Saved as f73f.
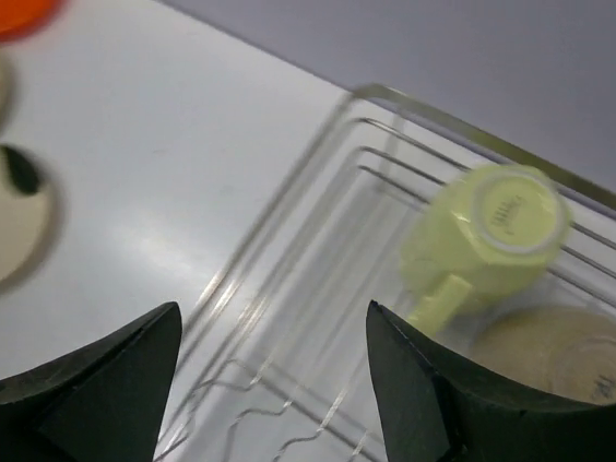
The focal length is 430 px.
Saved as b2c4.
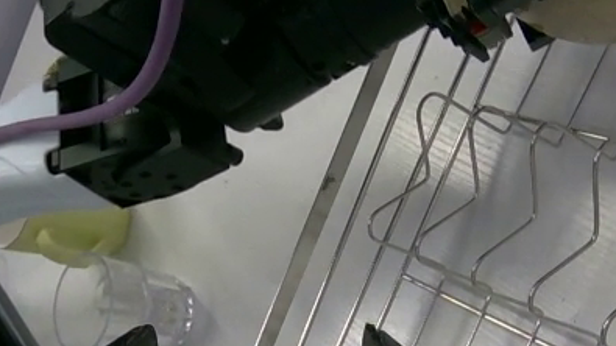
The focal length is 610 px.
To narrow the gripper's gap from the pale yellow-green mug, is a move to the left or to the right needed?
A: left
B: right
A
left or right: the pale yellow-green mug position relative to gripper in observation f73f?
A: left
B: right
B
